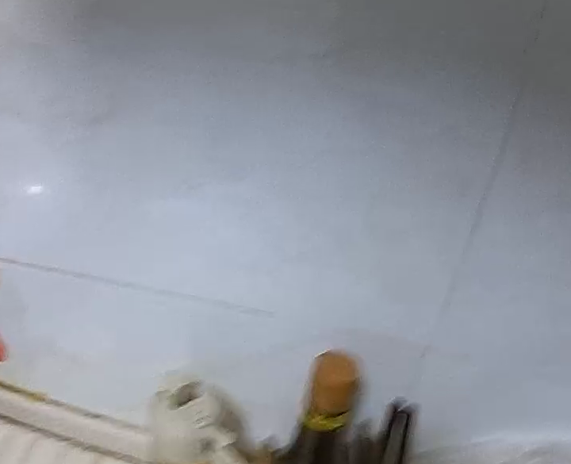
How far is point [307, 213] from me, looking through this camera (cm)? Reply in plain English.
In this image, the depth of point [307, 213] is roughly 31.1 cm.
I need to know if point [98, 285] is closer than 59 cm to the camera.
yes
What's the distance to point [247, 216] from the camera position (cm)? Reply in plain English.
In camera coordinates, point [247, 216] has a depth of 32.0 cm.
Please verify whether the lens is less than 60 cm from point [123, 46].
yes
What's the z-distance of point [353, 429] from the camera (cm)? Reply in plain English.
The z-distance from the camera to point [353, 429] is 39.0 cm.
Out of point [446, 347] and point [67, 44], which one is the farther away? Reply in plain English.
Between point [446, 347] and point [67, 44], the one lying at greater depth is point [446, 347].
